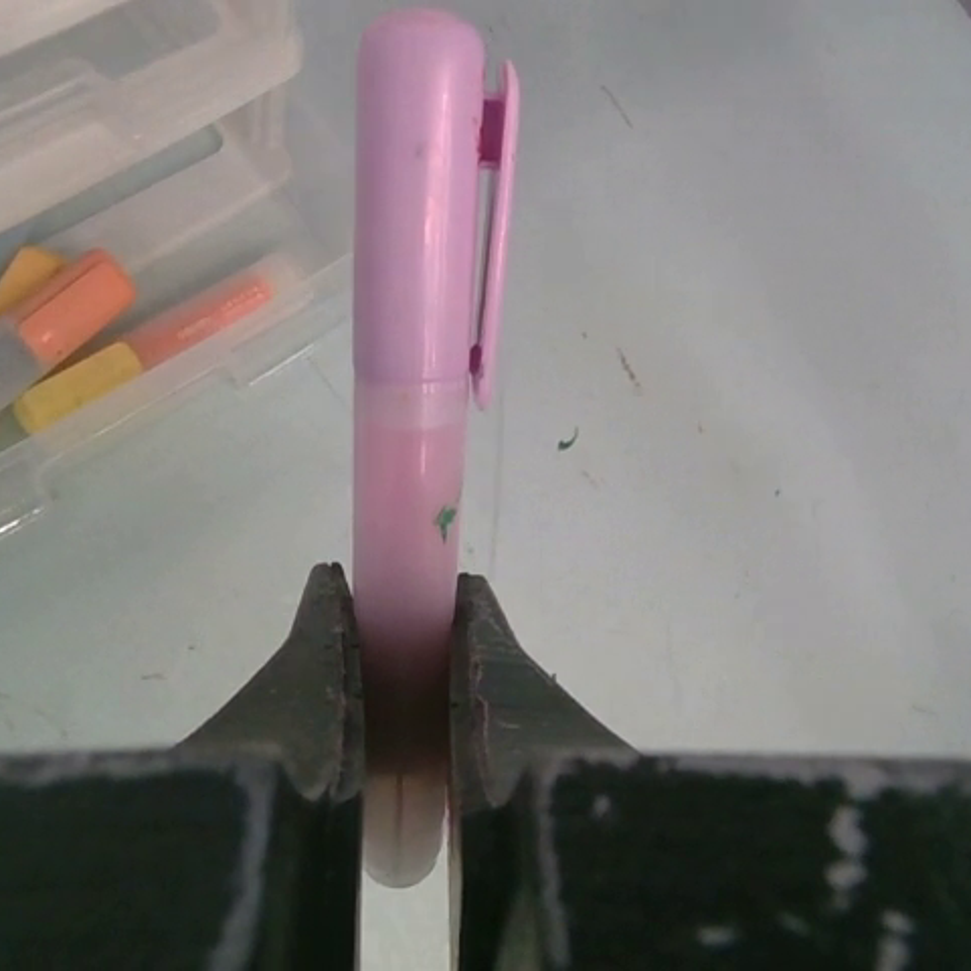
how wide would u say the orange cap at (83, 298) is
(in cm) about 2.4 cm
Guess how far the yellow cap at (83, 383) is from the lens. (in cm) about 30.8 cm
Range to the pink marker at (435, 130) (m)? about 0.091 m
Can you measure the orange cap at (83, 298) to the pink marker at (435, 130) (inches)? about 9.7 in
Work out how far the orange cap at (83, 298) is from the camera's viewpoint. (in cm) about 30.3 cm
